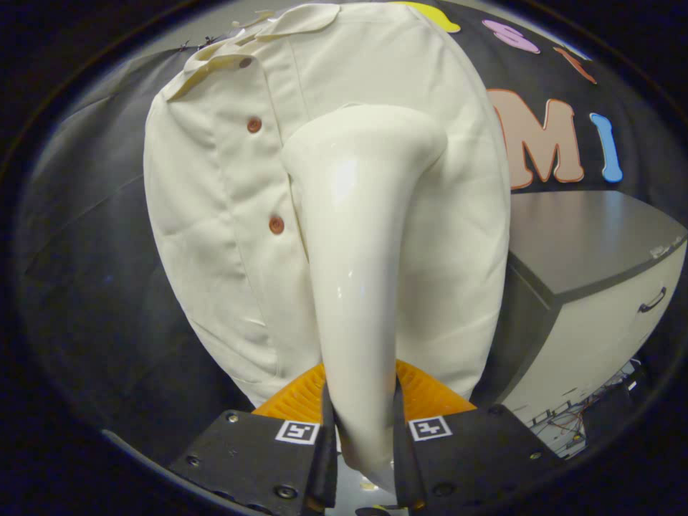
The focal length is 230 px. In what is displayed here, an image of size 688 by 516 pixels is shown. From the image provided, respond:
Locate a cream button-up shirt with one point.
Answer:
(223, 215)

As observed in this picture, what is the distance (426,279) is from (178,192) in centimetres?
12.7

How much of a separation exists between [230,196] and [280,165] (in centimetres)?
2.5

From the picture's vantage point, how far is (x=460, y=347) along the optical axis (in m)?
0.10

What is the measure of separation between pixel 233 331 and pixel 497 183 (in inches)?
6.09

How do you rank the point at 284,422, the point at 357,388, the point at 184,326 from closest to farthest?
the point at 284,422 → the point at 357,388 → the point at 184,326

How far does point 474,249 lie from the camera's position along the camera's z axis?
8.9 centimetres

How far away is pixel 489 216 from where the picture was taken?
0.279 ft

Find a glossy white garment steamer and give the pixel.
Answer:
(360, 237)

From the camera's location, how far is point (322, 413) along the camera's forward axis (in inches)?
3.13

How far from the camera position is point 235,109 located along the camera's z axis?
0.245 ft

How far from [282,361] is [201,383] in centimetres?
15.7

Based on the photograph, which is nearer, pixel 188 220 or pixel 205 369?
pixel 188 220

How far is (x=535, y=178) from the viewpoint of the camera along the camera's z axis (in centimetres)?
18.8

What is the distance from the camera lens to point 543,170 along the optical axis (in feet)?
0.59

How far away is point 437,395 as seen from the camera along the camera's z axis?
0.08 metres

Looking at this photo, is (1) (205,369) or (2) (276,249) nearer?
(2) (276,249)

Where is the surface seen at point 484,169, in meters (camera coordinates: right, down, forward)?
(0.059, -0.045, 0.081)

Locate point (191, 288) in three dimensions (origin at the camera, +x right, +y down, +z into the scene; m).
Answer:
(-0.085, 0.018, 0.109)

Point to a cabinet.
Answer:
(589, 244)
